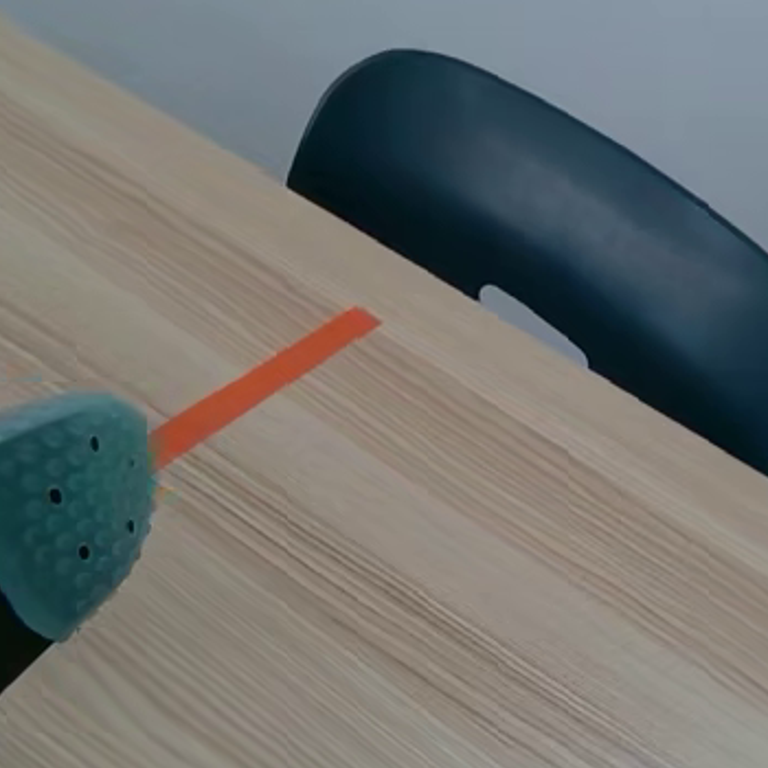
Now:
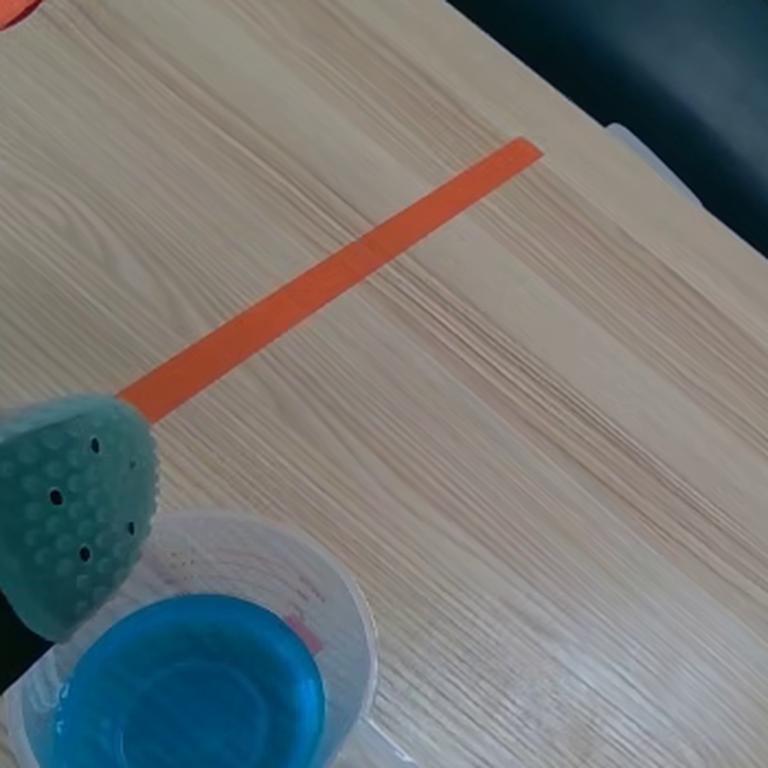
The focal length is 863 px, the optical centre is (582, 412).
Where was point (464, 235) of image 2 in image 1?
[278, 416]
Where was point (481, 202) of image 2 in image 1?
[302, 379]
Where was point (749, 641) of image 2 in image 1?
out of view
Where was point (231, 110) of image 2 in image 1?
[16, 315]
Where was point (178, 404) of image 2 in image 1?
out of view
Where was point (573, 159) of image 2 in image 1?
[416, 323]
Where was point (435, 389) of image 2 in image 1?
[223, 594]
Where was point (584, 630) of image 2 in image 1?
out of view
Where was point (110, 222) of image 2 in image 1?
out of view
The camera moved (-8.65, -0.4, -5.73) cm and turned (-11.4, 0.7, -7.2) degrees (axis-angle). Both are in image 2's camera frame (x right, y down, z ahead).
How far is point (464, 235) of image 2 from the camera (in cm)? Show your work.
Same point in image 1: (278, 416)
Lens distortion: small
Without the rotation = (278, 416) rotated by (11.4, -0.7, 7.2) degrees = (272, 202)
Disparity in x = 272 − 464 = -192 px
Pixels from centre = 272 − 582 = -310 px
Depth = (focal length × move right − pixels from centre × move ahead) ÷ disparity = (863 × (-8.65) − (-310) × (-5.73)) ÷ (-192) = (-7464.95 − 1776.3) ÷ (-192) = -9241.25 ÷ (-192) = 48.1 cm
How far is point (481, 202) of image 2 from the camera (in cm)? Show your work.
Same point in image 1: (302, 379)
Lens distortion: small
Without the rotation = (302, 379) rotated by (11.4, -0.7, 7.2) degrees = (299, 166)
Disparity in x = 299 − 481 = -182 px
Pixels from centre = 299 − 582 = -283 px
Depth = (focal length × move right − pixels from centre × move ahead) ÷ disparity = (863 × (-8.65) − (-283) × (-5.73)) ÷ (-182) = (-7464.95 − 1621.59) ÷ (-182) = -9086.54 ÷ (-182) = 49.9 cm
